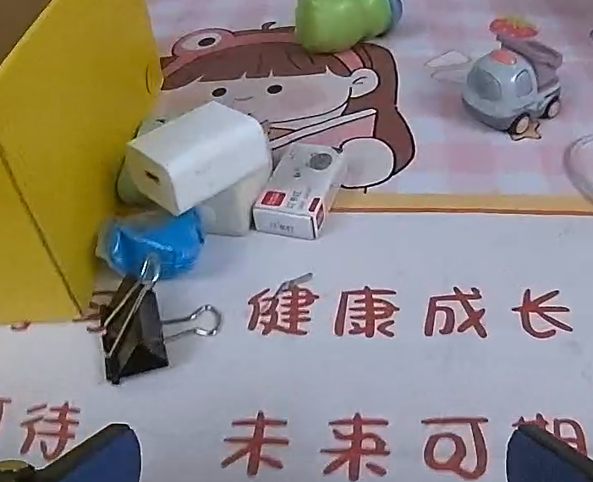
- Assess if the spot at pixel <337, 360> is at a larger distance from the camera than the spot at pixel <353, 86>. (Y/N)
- N
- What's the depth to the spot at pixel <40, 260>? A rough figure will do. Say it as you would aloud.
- twenty-five centimetres
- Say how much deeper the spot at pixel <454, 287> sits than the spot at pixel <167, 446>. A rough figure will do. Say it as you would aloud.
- four centimetres
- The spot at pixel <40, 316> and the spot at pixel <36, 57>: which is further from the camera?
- the spot at pixel <40, 316>
